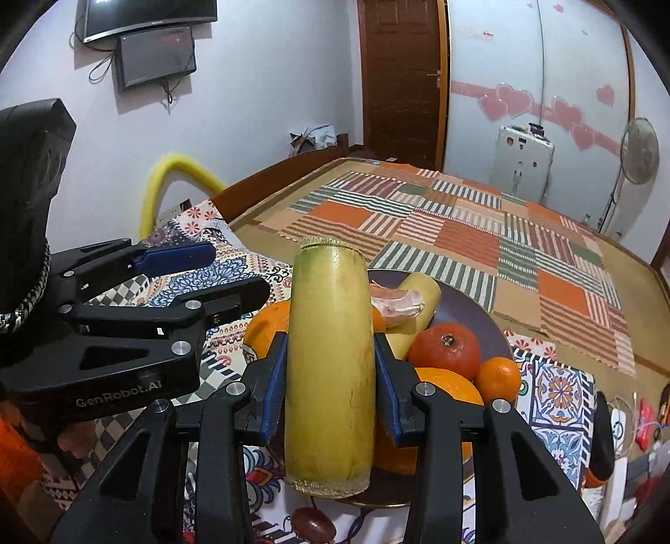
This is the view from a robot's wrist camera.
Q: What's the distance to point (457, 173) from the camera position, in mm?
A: 1675mm
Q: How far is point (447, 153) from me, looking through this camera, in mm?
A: 1632mm
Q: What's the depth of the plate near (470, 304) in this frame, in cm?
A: 19.7cm
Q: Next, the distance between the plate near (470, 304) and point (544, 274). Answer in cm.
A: 55.3cm
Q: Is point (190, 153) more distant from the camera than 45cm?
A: yes
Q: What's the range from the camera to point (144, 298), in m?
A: 0.262m
